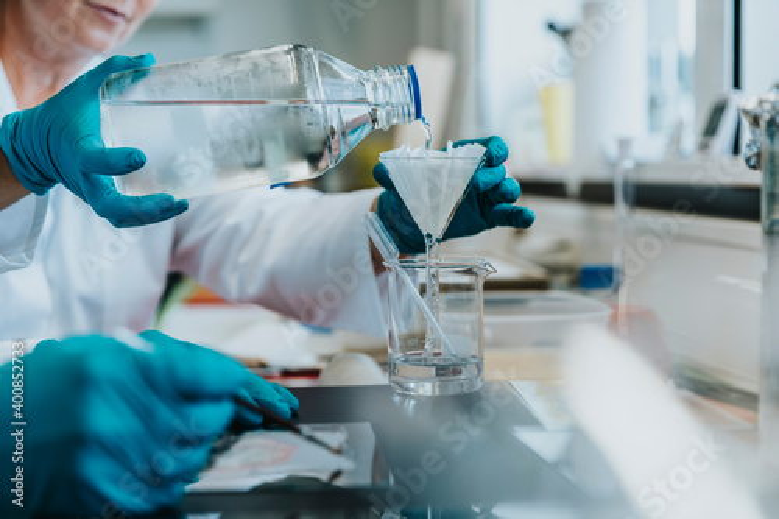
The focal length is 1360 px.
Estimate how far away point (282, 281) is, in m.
1.34
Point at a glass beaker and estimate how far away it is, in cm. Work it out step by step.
Pixel: (454, 320)
Edges: (430, 395), (443, 259)
Size in pixels = √((443 - 430)² + (395 - 259)²) = 137 px
True size ≈ 9.7 cm
Depth = focal length × true size / size in pixels = 1360 × 9.7 / 137 = 96.3 cm
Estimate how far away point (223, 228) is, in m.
1.40
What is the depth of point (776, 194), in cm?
83.7
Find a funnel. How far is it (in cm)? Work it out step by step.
Pixel: (432, 181)
Edges: (407, 206), (480, 145)
Size in pixels = √((480 - 407)² + (206 - 145)²) = 95 px
True size ≈ 6.7 cm
Depth = focal length × true size / size in pixels = 1360 × 6.7 / 95 = 95.9 cm
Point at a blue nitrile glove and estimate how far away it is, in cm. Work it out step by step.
Pixel: (472, 208)
Edges: (382, 220), (518, 187)
Size in pixels = √((518 - 382)² + (220 - 187)²) = 140 px
True size ≈ 11.2 cm
Depth = focal length × true size / size in pixels = 1360 × 11.2 / 140 = 108.8 cm
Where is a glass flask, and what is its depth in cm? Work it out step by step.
Pixel: (250, 117)
Edges: (103, 136), (418, 95)
Size in pixels = √((418 - 103)² + (136 - 95)²) = 318 px
True size ≈ 22.8 cm
Depth = focal length × true size / size in pixels = 1360 × 22.8 / 318 = 97.5 cm
